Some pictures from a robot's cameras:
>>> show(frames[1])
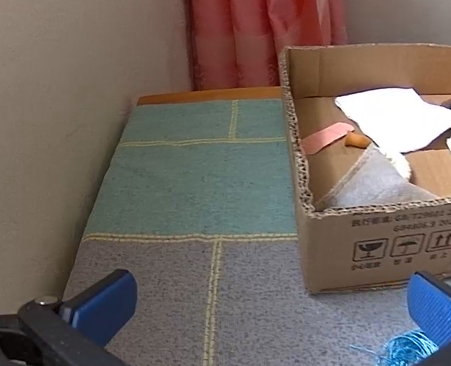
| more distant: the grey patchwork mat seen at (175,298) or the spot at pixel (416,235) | grey patchwork mat seen at (175,298) |
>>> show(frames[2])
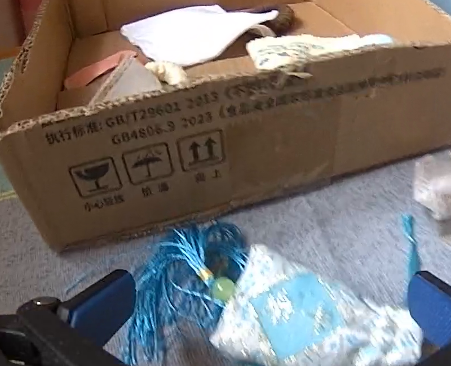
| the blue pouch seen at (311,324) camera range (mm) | 145 |
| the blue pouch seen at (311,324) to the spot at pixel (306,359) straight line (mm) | 14 |
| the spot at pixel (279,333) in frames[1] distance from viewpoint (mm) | 251 |
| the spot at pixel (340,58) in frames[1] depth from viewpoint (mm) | 411 |
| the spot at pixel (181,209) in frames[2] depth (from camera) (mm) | 204 |
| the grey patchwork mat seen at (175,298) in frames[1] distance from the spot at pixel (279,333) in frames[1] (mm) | 75 |
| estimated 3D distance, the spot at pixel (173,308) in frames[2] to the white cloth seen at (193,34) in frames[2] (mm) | 219 |
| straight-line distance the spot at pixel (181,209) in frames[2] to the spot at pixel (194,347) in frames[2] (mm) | 68 |
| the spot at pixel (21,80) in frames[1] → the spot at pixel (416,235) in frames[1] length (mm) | 279 |
